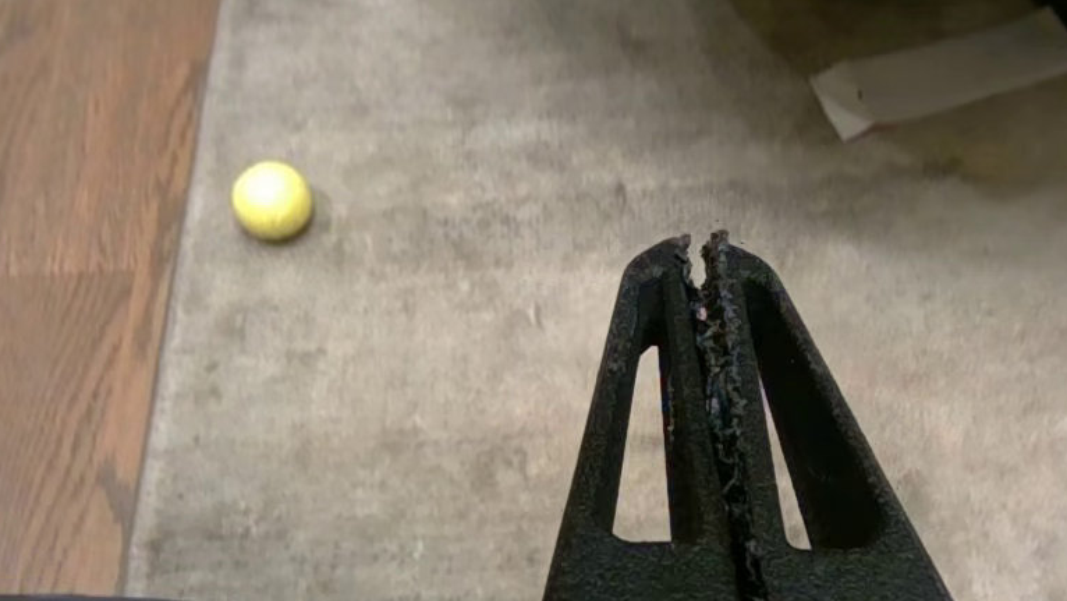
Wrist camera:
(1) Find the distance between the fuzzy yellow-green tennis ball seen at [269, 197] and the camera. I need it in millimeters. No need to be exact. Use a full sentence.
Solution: The fuzzy yellow-green tennis ball seen at [269, 197] is at a depth of 760 mm.
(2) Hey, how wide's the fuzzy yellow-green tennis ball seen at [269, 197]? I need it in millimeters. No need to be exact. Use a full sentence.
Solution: The span of the fuzzy yellow-green tennis ball seen at [269, 197] from edge to edge is 64 mm.
